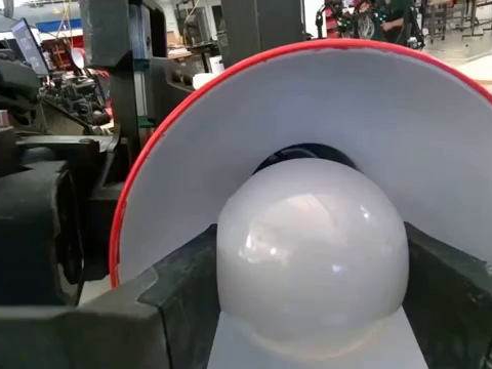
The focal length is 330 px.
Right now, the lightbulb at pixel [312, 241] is 31 millimeters from the gripper tips.
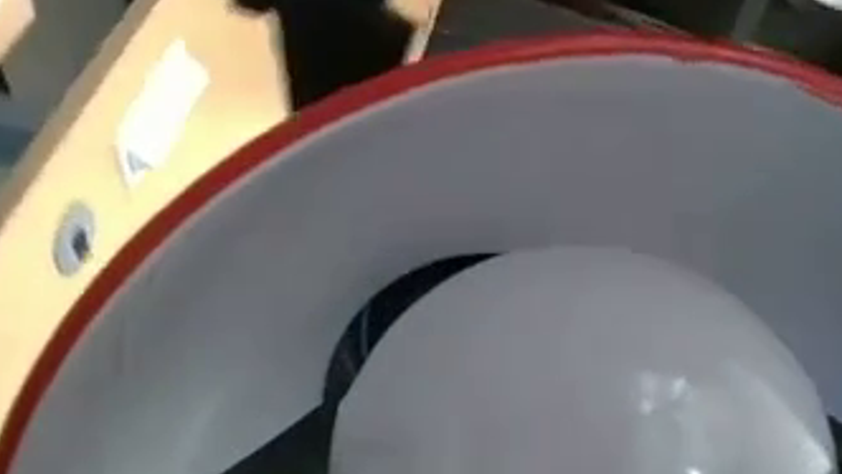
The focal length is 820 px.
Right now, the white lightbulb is 34 millimeters from the gripper tips.
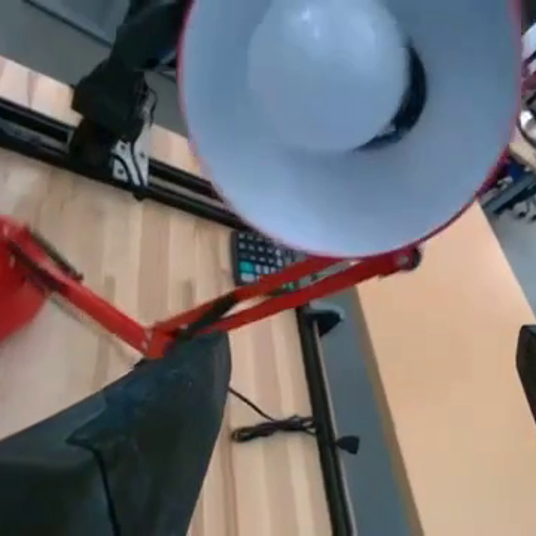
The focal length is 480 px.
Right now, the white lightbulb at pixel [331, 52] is 115 millimeters from the gripper tips.
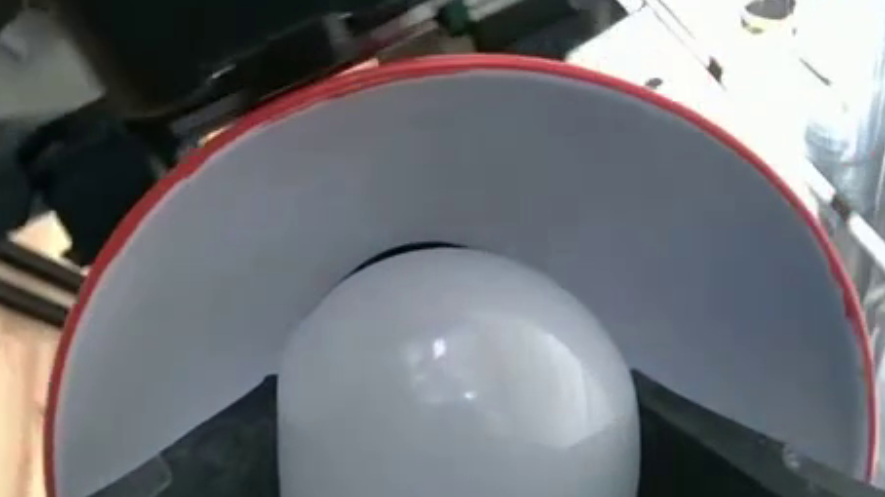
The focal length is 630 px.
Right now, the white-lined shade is 35 millimeters from the gripper tips.
